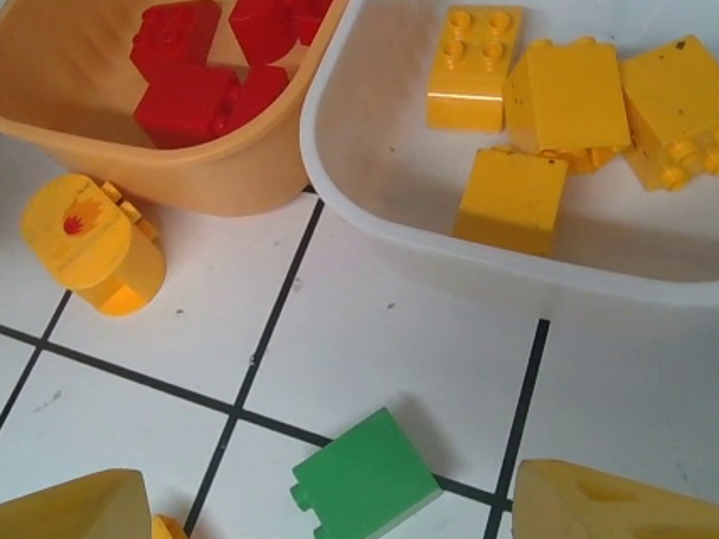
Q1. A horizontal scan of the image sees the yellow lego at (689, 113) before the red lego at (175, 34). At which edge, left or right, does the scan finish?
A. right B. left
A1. B

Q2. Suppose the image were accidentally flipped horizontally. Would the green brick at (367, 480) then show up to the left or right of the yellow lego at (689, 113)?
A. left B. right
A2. B

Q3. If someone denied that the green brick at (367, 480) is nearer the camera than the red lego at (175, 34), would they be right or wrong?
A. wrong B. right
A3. A

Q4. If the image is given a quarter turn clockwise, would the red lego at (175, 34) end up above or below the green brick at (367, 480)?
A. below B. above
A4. B

